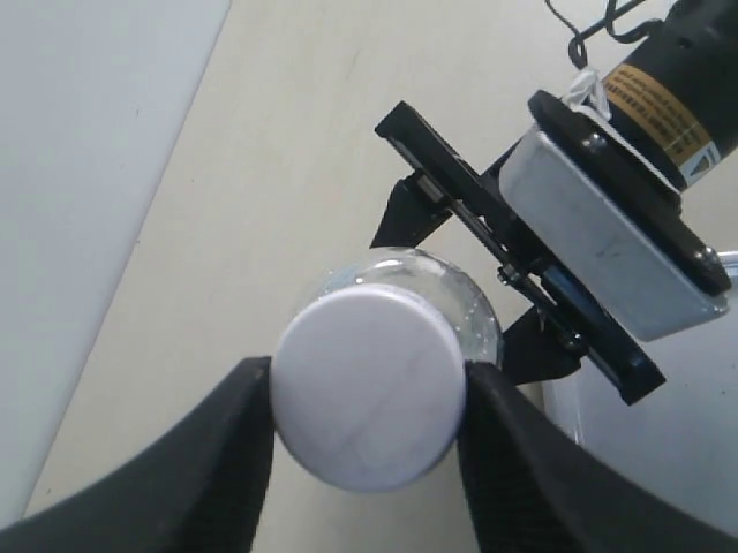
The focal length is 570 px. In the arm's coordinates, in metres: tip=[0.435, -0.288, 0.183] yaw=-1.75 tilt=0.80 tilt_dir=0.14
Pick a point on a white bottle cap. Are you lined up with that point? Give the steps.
White bottle cap: at (367, 385)
Going straight down, the gripper lands at: (490, 453)
Offset right in the image: about 0.005 m (measured parallel to the ground, though from here the point appears left of the landing spot)
Offset up in the image: about 0.000 m
Image right, in the arm's axes = (cos(yaw), sin(yaw)) = (cos(-1.75), sin(-1.75)) = (-0.178, -0.984)
Image up, in the arm's axes = (-sin(yaw), cos(yaw)) = (0.984, -0.178)
Move = offset right * image right + offset up * image up = 0.005 * (-0.178, -0.984) + 0.000 * (0.984, -0.178) = (-0.001, -0.005) m
New position = tip + move = (0.435, -0.288) + (-0.001, -0.005) = (0.434, -0.293) m
Length of the move = sqrt((-0.001)^2 + (-0.005)^2) = 0.005 m
Lined up (within 0.02 m)? 0.005 < 0.02, so yes
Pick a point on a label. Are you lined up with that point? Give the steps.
Label: at (637, 92)
Going straight down, the gripper lands at: (490, 453)
Offset right in the image: about 0.079 m
Offset up in the image: about 0.120 m
Image right, in the arm's axes = (cos(yaw), sin(yaw)) = (cos(-1.75), sin(-1.75)) = (-0.178, -0.984)
Image up, in the arm's axes = (-sin(yaw), cos(yaw)) = (0.984, -0.178)
Move = offset right * image right + offset up * image up = 0.079 * (-0.178, -0.984) + 0.120 * (0.984, -0.178) = (0.104, -0.099) m
New position = tip + move = (0.435, -0.288) + (0.104, -0.099) = (0.539, -0.387) m
Length of the move = sqrt(0.104^2 + (-0.099)^2) = 0.144 m
Lined up (within 0.02 m)? 0.144 >= 0.02, so no
